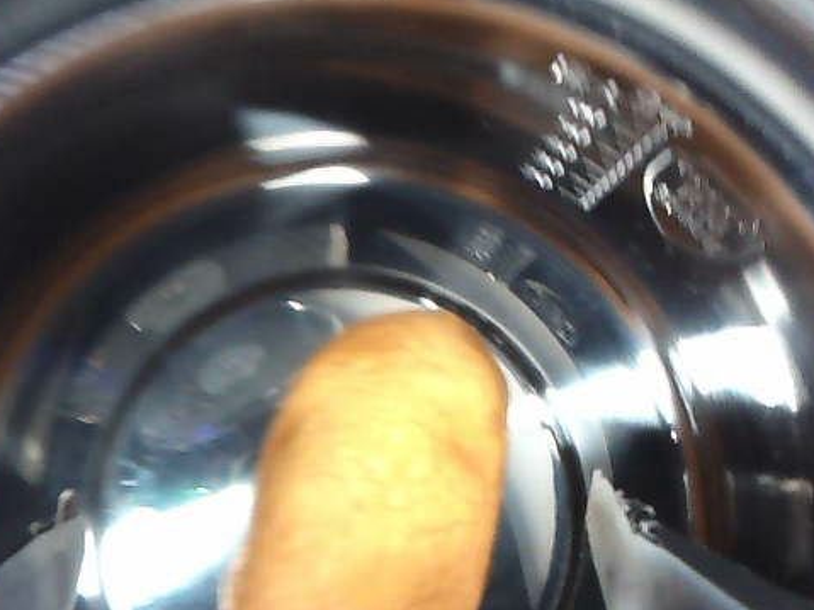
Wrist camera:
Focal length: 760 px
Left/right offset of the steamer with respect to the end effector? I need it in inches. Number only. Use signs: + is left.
-3.0
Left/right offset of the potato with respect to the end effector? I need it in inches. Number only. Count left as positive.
-0.2
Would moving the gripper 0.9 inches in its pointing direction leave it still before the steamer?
yes
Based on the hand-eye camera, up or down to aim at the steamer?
up
